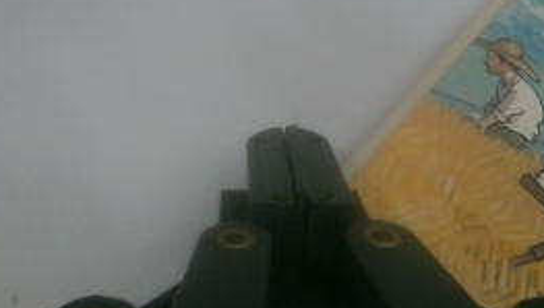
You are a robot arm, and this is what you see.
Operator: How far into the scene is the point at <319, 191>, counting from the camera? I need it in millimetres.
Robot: 78 millimetres
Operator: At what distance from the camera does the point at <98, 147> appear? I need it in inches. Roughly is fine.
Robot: 5 inches
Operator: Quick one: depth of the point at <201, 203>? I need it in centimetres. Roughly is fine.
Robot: 11 centimetres
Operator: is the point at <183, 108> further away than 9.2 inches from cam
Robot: no
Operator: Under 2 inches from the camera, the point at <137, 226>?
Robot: no
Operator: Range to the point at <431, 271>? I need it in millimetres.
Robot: 66 millimetres
